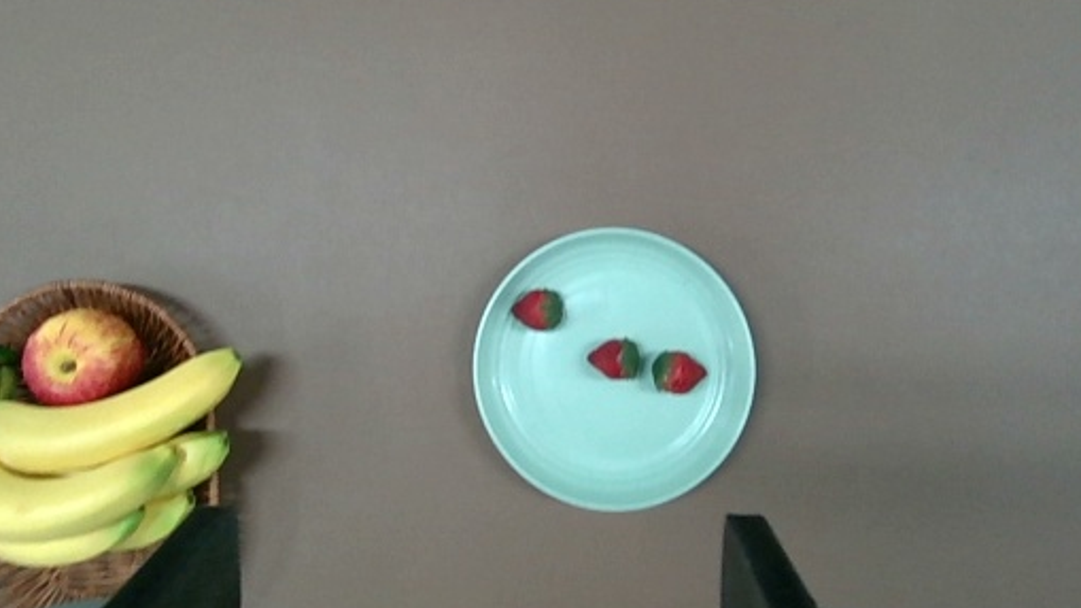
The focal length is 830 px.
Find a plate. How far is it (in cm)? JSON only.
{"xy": [604, 443], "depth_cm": 60.0}
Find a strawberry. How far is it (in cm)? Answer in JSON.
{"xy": [614, 358], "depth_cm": 58.0}
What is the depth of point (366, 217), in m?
0.628
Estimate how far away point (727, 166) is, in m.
0.610
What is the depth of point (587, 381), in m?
0.605
